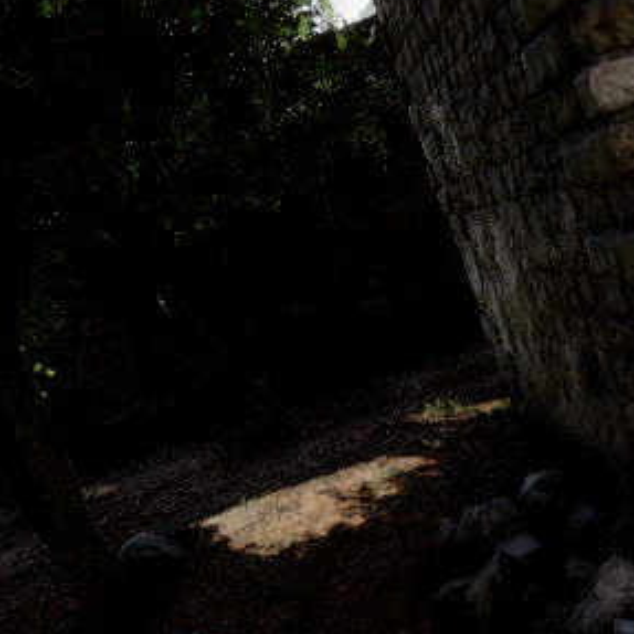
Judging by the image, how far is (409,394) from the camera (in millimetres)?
14430

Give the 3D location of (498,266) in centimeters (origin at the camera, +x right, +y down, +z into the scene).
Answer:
(243, -68, 905)

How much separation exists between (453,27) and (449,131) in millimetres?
1730

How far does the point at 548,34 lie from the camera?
514 centimetres

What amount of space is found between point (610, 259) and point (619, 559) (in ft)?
7.84

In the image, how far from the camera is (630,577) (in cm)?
530

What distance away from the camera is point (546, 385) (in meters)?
8.81

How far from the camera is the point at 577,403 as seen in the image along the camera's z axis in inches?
309

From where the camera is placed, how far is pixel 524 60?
5704mm

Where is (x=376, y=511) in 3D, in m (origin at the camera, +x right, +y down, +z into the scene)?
(0.81, 2.42, 8.87)

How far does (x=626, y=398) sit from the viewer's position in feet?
21.1

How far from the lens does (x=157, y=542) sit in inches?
381

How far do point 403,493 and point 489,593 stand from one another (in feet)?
9.90

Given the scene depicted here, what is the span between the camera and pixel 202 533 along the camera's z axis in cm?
1036

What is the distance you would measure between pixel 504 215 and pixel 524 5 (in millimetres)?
2973

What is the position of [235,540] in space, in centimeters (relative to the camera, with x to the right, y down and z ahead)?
(-100, 291, 952)
